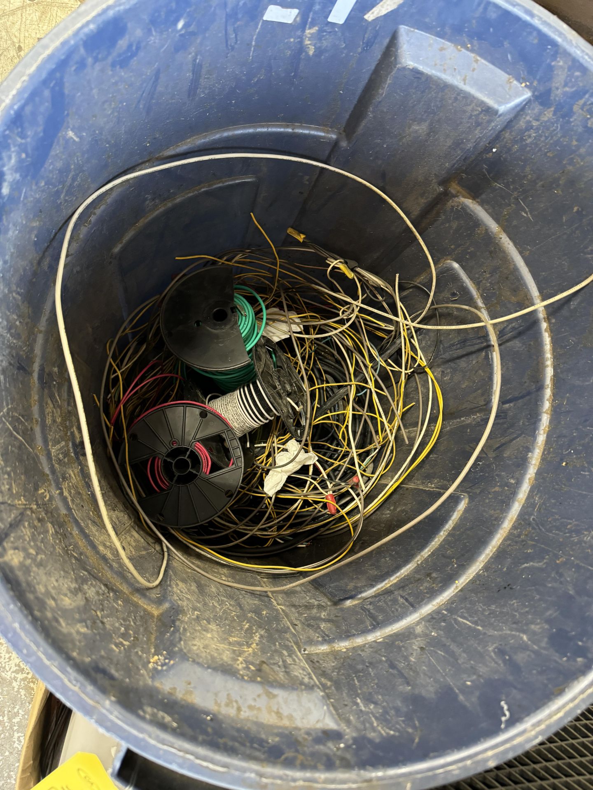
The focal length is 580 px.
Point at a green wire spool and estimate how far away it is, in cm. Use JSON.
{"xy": [247, 339], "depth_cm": 63.8}
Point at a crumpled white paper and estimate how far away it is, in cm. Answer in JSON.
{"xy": [288, 468], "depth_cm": 66.4}
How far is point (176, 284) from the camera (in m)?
0.634
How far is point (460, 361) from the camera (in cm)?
62.7
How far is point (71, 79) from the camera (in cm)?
38.5
